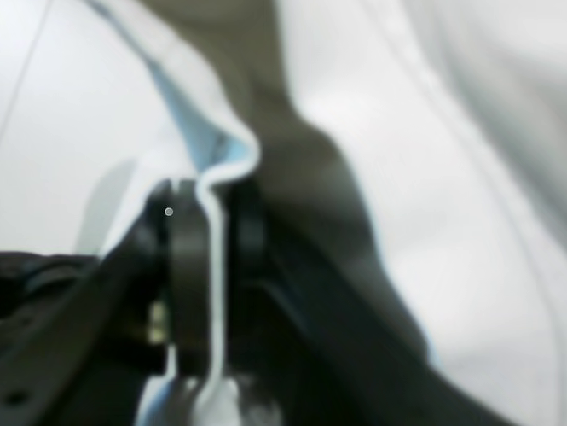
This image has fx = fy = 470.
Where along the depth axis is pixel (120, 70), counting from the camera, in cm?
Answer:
19.0
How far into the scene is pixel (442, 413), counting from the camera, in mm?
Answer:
58
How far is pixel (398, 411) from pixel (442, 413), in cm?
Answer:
0.5
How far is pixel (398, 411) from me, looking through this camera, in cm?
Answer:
5.8
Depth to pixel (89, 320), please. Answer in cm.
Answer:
6.9
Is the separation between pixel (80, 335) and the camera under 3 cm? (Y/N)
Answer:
N
